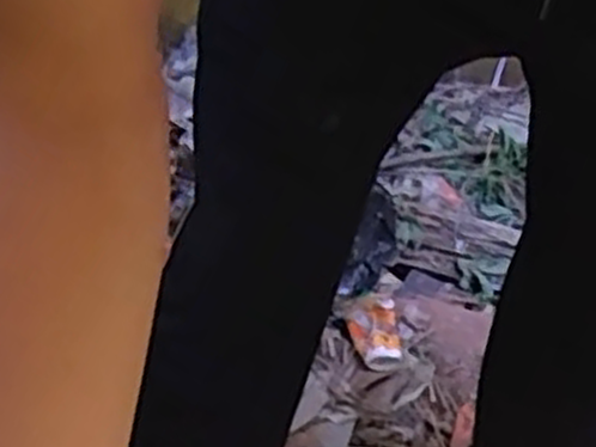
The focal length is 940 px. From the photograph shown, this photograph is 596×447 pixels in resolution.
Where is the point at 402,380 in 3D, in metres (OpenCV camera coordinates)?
(0.127, 0.190, 1.123)

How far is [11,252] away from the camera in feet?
0.936

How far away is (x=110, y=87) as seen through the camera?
0.999ft

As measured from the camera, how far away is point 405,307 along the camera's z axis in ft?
3.983

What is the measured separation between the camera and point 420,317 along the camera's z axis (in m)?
1.191

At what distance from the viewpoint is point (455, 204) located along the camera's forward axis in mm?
1313

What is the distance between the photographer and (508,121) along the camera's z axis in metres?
1.397

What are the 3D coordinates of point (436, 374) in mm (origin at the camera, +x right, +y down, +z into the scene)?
(169, 185, 1131)

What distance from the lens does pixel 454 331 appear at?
1.175 metres

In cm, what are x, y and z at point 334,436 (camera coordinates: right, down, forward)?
(4.1, 23.7, 103.5)

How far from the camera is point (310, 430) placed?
102.9cm

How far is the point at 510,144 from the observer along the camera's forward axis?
138.4 centimetres
